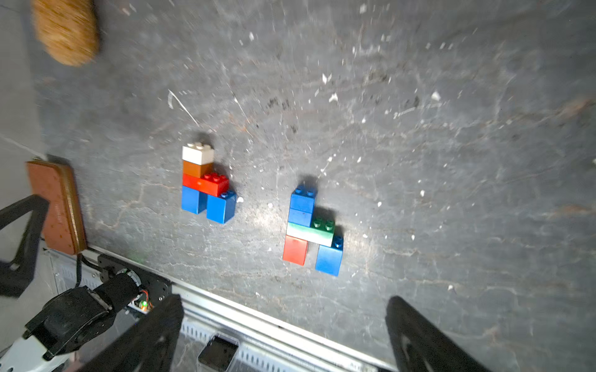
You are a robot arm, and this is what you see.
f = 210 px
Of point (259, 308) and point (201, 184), point (259, 308) is lower.
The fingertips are 211 mm off the table.
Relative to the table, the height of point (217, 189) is 31 mm.
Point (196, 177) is 31 mm above the table.
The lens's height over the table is 287 mm.
